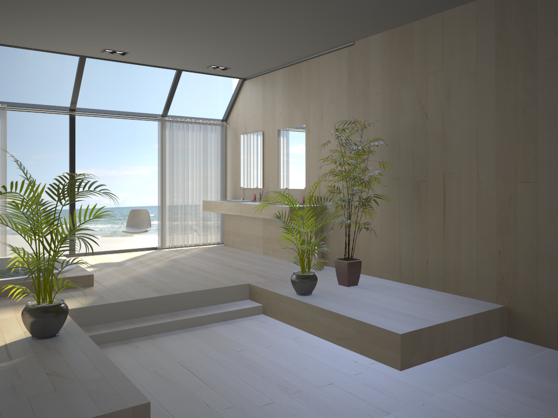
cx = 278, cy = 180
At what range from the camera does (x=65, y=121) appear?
16390mm

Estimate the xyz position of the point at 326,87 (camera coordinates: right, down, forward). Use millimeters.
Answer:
(603, -1188, 6174)

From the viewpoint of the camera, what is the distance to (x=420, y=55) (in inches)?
195

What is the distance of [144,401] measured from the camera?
2382 millimetres

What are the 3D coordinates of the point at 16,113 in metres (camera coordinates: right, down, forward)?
(-8.49, -2.16, 15.61)

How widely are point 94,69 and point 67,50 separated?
37.8 ft

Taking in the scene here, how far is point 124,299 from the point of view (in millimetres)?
4439

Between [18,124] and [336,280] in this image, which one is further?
[18,124]

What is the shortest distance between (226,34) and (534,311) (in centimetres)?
413

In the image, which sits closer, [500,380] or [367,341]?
[500,380]

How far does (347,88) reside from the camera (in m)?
5.85

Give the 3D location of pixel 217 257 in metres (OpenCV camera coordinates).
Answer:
(-0.88, 1.11, 6.91)

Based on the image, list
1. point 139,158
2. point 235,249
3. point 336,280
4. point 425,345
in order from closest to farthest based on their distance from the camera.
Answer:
point 425,345 → point 336,280 → point 235,249 → point 139,158

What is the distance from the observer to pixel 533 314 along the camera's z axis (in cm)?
401

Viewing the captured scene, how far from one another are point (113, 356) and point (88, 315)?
632mm

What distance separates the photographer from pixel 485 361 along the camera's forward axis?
3.61 meters

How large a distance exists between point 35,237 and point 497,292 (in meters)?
3.78

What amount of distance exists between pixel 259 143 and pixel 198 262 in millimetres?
2085

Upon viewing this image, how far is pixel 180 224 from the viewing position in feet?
25.5

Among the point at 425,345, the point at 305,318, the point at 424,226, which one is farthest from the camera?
the point at 424,226

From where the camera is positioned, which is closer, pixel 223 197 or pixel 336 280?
pixel 336 280

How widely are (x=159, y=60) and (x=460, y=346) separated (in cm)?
513

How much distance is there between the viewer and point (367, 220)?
5.58m
